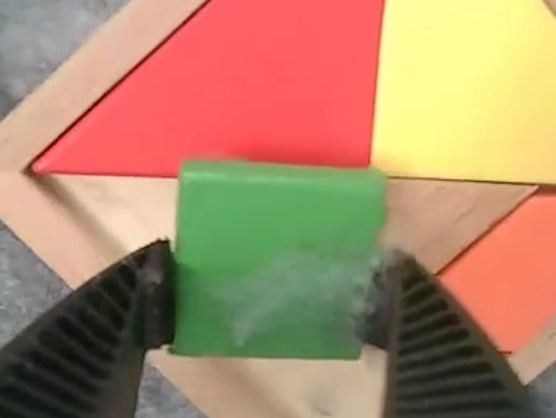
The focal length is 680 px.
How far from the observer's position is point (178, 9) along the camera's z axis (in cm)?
13.4

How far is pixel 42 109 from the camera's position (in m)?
0.13

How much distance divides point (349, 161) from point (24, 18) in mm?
77

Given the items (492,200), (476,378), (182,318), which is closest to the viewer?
(476,378)

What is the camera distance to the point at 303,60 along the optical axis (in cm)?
14.0

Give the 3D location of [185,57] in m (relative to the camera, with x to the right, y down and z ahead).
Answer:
(-0.019, -0.031, 0.136)

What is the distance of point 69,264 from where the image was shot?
0.480 ft

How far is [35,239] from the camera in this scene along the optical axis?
14.3 centimetres

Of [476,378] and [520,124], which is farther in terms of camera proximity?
[520,124]

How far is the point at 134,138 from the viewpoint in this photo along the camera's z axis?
13.8 centimetres

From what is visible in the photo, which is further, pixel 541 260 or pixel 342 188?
pixel 541 260

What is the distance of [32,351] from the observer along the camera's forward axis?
0.10m

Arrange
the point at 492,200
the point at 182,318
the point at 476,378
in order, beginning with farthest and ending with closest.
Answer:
the point at 492,200 → the point at 182,318 → the point at 476,378

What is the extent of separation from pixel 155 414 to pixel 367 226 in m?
0.07

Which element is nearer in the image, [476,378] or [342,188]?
[476,378]

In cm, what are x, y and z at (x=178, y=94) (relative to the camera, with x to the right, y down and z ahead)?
(-2.1, -2.4, 13.8)

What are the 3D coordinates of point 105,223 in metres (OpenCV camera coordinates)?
(-0.038, 0.003, 0.148)

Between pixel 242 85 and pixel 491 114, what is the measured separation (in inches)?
2.15

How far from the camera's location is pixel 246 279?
13.2 cm

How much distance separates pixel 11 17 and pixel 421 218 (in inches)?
3.95

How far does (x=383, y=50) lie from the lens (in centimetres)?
14.3

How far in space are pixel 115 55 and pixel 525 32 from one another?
0.286 feet
